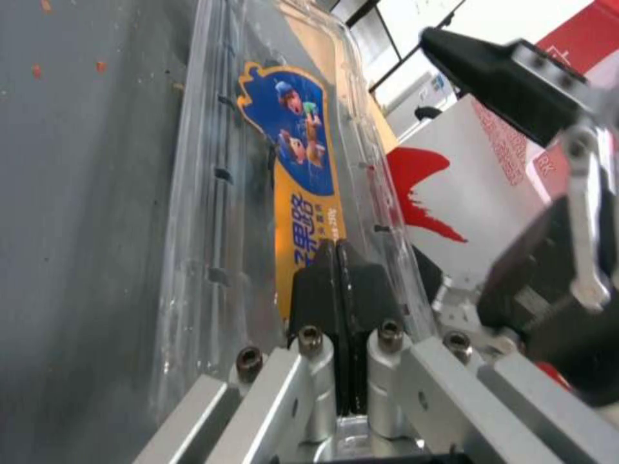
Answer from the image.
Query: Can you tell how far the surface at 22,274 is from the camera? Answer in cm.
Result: 8.6 cm
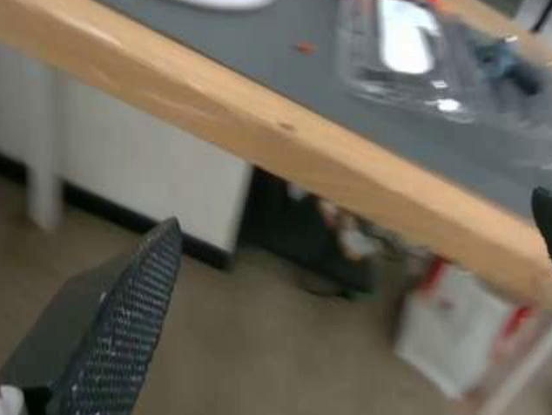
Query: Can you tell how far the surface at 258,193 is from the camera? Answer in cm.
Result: 134.0 cm
